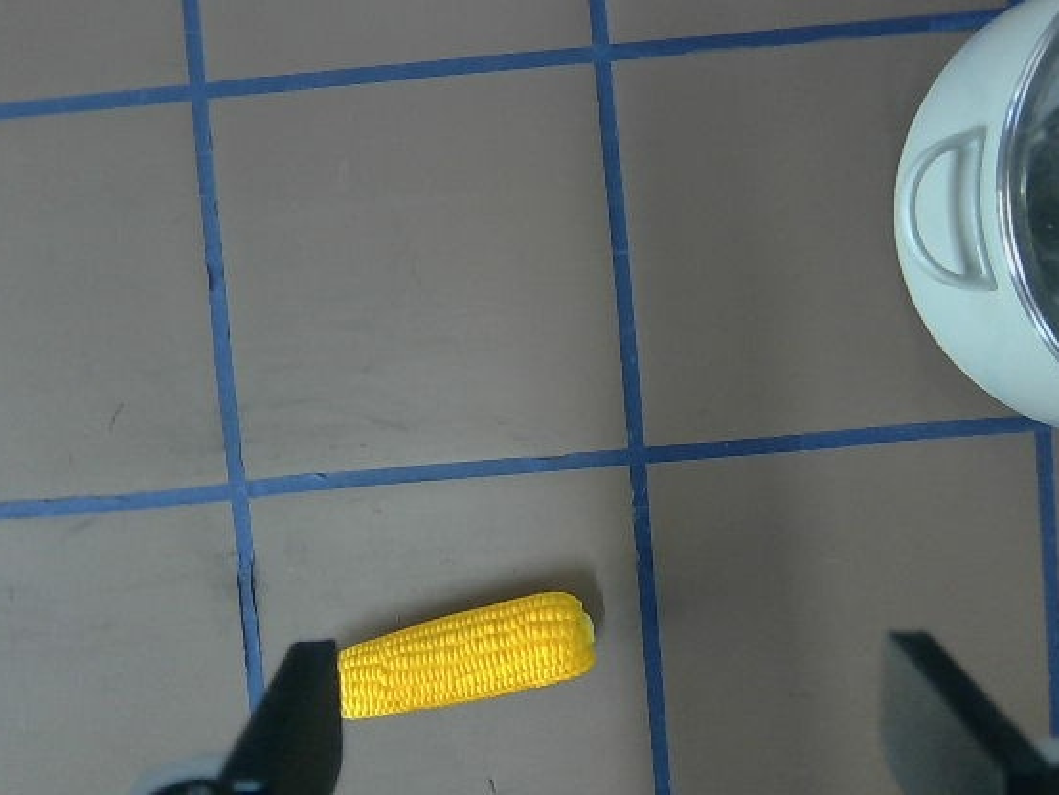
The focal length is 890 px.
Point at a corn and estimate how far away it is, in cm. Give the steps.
Pixel: (525, 642)
Opposite edges: (454, 616), (475, 700)
Apparent size = √((475 − 454)² + (700 − 616)²) = 87 px
Physical size ≈ 4.6 cm
Depth = focal length × physical size ÷ apparent size = 890 × 4.6 ÷ 87 = 47.1 cm
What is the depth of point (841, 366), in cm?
52.5
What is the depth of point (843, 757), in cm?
53.3
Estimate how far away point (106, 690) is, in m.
0.540
